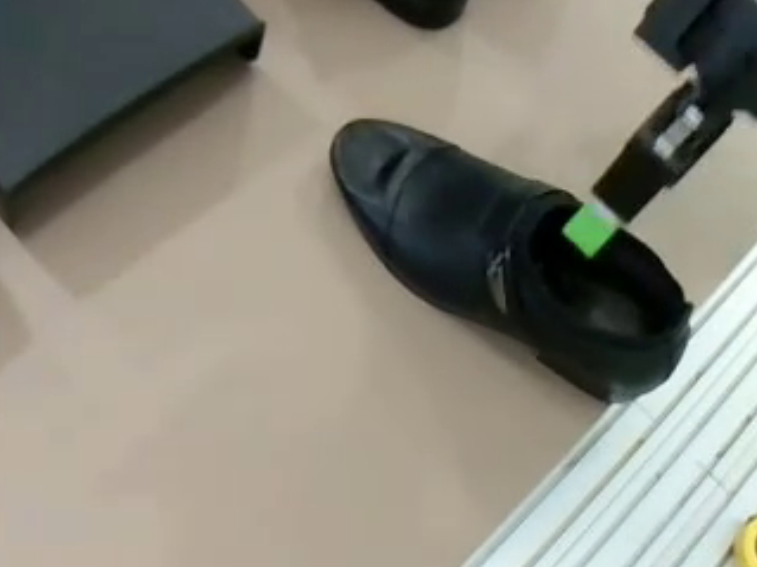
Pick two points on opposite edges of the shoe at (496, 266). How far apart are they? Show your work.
Real span ≈ 9.8 cm
Endpoints: (467, 319), (543, 184)
Span in the image = sqrt((543 - 467)^2 + (319 - 184)^2) = 155 px
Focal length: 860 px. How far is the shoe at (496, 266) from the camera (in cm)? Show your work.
Distance from the camera = focal length * real span / span in the image = 860 * 9.8 / 155 = 54.4 cm
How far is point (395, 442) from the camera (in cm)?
53.3
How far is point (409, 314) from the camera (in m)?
0.56
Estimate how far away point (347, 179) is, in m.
0.57
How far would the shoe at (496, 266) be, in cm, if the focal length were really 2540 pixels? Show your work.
Distance from the camera = focal length * real span / span in the image = 2540 * 9.8 / 155 = 160.6 cm
